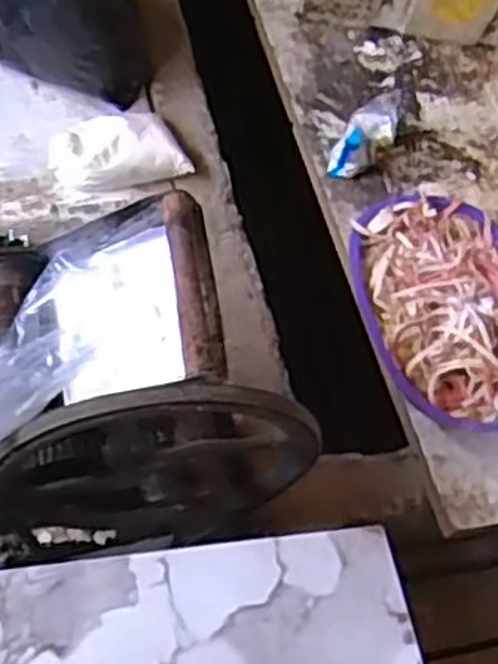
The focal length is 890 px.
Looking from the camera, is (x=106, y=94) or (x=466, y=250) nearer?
(x=466, y=250)

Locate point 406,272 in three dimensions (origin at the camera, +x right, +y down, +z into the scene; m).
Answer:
(0.175, -0.067, 1.020)

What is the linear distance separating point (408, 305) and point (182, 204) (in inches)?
14.94

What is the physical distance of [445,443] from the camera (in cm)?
100.5

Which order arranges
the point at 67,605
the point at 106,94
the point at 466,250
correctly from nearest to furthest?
the point at 67,605 → the point at 466,250 → the point at 106,94

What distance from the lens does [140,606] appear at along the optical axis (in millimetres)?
635

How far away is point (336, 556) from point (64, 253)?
326 millimetres

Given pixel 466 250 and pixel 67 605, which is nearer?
pixel 67 605

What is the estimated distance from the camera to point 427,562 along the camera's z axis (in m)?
1.120

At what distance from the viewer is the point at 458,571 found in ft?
3.668

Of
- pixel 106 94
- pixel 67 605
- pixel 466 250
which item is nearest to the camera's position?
pixel 67 605

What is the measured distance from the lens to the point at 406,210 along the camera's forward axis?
104.5cm

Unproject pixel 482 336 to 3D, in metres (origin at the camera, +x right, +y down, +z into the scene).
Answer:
(0.239, 0.004, 0.945)

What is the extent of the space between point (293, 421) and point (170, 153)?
57.6 centimetres

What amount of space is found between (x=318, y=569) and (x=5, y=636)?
9.29 inches

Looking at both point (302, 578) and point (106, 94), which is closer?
point (302, 578)

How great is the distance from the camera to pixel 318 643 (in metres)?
0.652

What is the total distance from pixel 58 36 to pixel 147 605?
749mm

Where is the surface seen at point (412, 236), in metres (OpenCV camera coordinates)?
(0.185, -0.109, 1.038)

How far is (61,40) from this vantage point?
1101mm

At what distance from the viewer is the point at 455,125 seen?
4.170 feet

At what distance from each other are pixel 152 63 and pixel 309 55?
230mm

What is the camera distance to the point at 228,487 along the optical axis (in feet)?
2.480
